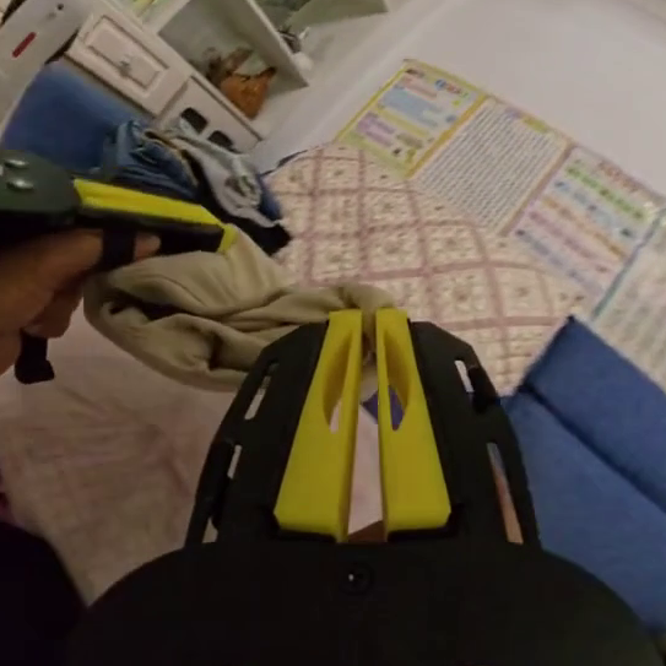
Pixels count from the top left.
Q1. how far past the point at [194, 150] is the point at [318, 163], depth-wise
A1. 45.9 centimetres

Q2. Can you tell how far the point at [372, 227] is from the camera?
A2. 109.0 centimetres

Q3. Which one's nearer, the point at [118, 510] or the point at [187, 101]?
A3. the point at [118, 510]

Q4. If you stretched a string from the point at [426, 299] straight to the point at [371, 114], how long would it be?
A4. 129.8 centimetres

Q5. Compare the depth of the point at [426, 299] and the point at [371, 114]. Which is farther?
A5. the point at [371, 114]

